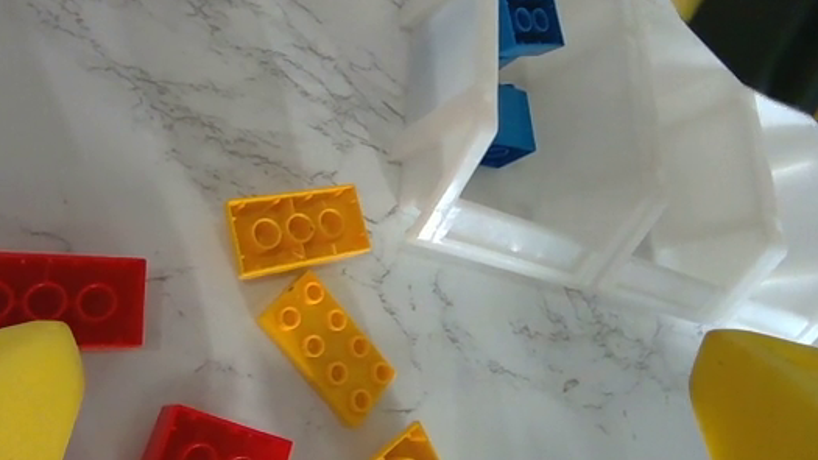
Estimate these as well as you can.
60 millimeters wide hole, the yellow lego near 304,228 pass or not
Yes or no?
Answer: Yes.
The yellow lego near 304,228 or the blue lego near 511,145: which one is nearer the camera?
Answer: The yellow lego.
